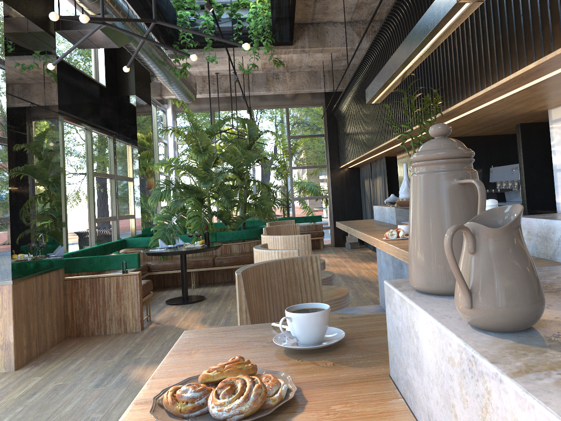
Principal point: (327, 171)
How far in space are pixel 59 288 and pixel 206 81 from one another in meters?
7.50

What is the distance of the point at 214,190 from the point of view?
893 centimetres

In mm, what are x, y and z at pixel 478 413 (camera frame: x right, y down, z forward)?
(129, 206, 414)

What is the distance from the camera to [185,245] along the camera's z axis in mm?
7012

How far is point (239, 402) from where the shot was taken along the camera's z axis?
2.10 ft

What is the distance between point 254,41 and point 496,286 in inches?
303

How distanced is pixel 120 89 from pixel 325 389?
8560mm

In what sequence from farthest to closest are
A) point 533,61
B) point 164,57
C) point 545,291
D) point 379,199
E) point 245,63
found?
point 245,63 > point 379,199 > point 164,57 > point 533,61 > point 545,291

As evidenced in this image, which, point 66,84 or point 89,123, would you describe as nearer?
point 66,84

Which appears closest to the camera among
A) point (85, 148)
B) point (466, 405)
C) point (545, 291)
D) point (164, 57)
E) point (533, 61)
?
point (466, 405)

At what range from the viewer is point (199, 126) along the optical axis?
30.1ft

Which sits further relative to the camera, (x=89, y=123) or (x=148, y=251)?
(x=89, y=123)

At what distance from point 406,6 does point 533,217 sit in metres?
4.12

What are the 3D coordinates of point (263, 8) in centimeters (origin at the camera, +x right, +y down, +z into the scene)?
(-93, -238, 710)

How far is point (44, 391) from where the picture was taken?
3.70m

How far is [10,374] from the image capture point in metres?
4.13

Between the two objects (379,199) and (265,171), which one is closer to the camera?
(379,199)

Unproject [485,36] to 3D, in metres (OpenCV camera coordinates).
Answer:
(1.19, -1.02, 3.66)

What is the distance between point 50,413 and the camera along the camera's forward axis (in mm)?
3285

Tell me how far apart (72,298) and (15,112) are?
207 cm

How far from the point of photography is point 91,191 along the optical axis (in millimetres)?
7209

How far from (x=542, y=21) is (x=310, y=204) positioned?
1022 cm

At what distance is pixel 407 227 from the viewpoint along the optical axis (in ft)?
10.3
